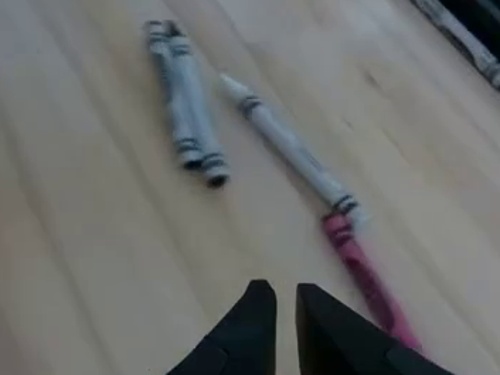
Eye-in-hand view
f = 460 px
vertical end effector jog to the grey crayon seen at (186,142) in wrist frame (inches; use signs: + is down) = -0.8
fingertip-to-pink crayon seen at (384,304) displacement (inches; positive means right and down and forward) = [1.6, 1.3, 2.0]
the grey crayon seen at (186,142) offset from fingertips along pointing direction (inches) = 3.5
